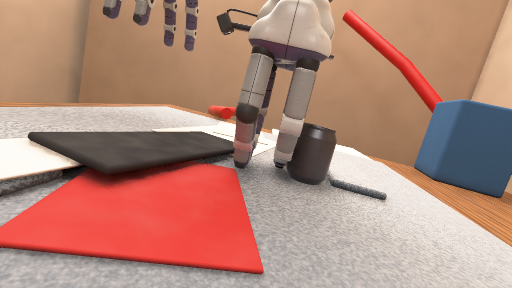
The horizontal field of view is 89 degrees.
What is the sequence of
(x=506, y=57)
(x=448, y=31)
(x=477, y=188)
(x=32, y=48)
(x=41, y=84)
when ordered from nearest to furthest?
(x=477, y=188) < (x=506, y=57) < (x=448, y=31) < (x=32, y=48) < (x=41, y=84)

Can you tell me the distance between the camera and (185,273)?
6.19 inches

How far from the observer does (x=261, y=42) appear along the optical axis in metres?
0.32

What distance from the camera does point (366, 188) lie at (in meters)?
0.42

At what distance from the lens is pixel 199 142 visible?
43.6 cm

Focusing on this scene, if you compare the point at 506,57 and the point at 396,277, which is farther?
the point at 506,57

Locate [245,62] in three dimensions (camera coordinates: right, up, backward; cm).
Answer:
(-8.5, 66.3, -213.5)

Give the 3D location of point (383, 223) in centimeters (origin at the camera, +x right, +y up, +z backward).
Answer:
(15.6, -9.7, -32.0)

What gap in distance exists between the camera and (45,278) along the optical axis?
13.1cm

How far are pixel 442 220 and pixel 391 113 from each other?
6.043 feet

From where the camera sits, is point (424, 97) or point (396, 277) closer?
point (396, 277)

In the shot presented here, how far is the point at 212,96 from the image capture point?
2214mm

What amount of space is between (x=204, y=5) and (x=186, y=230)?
2.29m

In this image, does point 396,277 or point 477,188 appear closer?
point 396,277

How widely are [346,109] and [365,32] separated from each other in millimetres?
653

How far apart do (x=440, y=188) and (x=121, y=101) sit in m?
2.39

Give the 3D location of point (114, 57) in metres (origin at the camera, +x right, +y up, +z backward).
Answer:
(-1.235, 0.755, -2.291)

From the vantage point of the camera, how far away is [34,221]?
164 mm

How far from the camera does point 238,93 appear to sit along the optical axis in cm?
217.9

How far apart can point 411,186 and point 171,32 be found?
0.70 m

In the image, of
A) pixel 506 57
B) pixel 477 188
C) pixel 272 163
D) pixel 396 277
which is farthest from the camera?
pixel 506 57

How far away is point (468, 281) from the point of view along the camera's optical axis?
0.757 ft

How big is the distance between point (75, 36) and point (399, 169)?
278.2 centimetres
